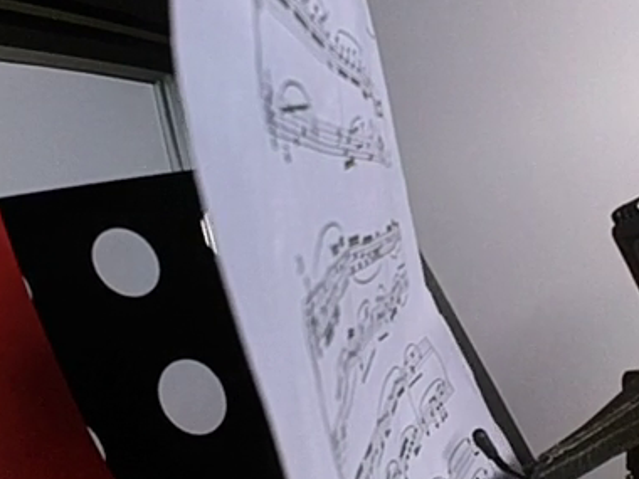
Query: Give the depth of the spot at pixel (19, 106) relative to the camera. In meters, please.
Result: 0.545 meters
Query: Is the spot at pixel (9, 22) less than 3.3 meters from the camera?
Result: yes
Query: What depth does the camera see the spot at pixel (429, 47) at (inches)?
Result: 24.5 inches
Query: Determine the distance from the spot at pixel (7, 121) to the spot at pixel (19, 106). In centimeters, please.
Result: 2.8 centimeters
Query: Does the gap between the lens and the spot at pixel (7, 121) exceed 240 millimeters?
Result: yes
